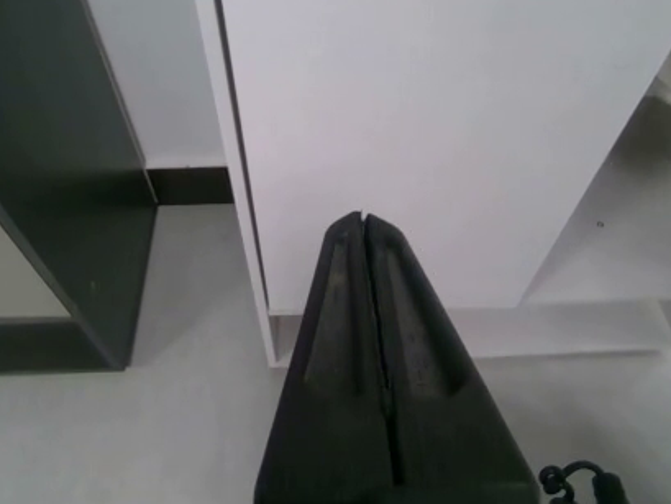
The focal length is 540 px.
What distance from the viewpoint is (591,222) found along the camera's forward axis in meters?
0.62

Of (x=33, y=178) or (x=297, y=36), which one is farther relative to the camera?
(x=33, y=178)

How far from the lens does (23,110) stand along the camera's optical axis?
0.44 meters

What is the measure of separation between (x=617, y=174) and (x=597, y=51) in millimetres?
385

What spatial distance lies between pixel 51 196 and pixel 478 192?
378mm

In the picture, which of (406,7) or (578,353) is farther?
(578,353)

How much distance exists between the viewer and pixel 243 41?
0.31 meters

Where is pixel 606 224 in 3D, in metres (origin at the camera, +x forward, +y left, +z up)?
(0.622, -0.308, 0.032)

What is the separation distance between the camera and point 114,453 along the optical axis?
0.61 m

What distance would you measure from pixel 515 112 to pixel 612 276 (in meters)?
0.31

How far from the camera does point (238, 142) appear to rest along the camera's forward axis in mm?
372

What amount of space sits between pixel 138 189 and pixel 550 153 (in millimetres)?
541

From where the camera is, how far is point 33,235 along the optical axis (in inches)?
17.84

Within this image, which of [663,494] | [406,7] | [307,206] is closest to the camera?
[406,7]

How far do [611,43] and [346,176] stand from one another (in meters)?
0.19

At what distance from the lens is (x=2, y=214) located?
41.3 cm

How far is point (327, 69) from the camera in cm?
32.6

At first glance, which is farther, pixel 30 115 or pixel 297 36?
pixel 30 115

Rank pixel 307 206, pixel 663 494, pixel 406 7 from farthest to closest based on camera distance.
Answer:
pixel 663 494, pixel 307 206, pixel 406 7

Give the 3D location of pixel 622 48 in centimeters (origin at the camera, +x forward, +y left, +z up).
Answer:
(32.3, -17.0, 12.0)

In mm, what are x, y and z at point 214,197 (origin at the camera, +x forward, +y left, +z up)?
(810, 184, 82)

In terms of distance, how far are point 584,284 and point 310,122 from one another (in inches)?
14.93

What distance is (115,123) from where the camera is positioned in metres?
0.64
